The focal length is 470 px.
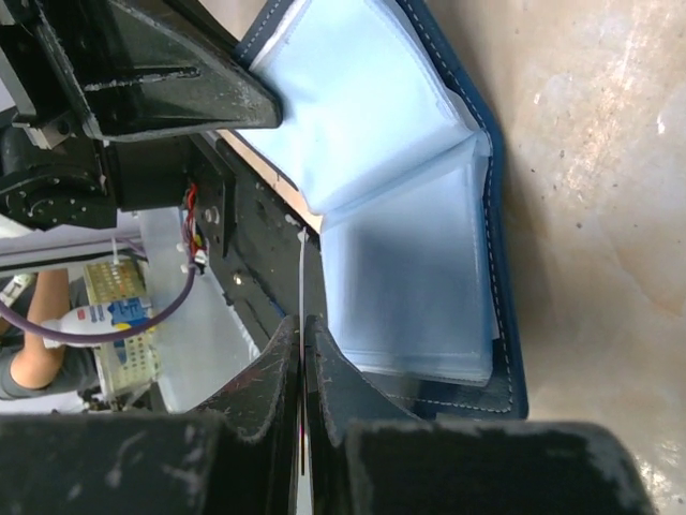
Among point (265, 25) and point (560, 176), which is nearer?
point (560, 176)

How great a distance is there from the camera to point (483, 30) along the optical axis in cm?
13.3

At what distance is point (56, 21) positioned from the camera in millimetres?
164

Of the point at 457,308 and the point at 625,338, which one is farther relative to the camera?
the point at 457,308

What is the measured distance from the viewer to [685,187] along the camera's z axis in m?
0.099

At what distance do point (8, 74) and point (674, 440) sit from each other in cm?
24.1

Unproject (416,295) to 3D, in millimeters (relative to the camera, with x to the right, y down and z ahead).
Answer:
(25, 13, 159)

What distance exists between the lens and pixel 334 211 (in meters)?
0.200

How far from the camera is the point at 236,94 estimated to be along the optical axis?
17.6cm

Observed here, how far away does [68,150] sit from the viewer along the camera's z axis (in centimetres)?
31.1

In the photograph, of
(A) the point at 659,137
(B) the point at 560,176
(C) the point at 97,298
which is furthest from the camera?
(C) the point at 97,298

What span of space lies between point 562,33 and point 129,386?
2.849ft

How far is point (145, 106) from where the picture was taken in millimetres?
191

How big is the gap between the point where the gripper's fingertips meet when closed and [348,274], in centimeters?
5.1

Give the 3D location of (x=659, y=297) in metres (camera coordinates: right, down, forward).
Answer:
(0.071, 0.009, 0.107)

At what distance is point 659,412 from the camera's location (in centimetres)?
11.1

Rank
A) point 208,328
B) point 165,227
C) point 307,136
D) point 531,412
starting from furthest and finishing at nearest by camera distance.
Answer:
point 165,227 → point 208,328 → point 307,136 → point 531,412

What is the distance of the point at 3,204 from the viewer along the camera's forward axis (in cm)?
30.3

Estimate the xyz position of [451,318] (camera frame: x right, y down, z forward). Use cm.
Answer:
(3.3, 1.9, 14.6)

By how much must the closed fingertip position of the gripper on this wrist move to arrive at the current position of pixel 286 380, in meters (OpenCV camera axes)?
(0.001, 0.003, -0.057)

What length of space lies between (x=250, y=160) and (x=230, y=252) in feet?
0.257

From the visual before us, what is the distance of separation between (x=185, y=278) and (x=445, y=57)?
432 mm

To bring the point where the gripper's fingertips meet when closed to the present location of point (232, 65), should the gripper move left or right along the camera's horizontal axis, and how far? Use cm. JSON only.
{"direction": "left", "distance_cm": 2.9}

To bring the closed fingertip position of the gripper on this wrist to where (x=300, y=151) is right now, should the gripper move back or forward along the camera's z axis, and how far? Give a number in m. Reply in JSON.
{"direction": "forward", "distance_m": 0.040}

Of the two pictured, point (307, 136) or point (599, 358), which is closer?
point (599, 358)

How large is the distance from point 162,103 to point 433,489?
192mm
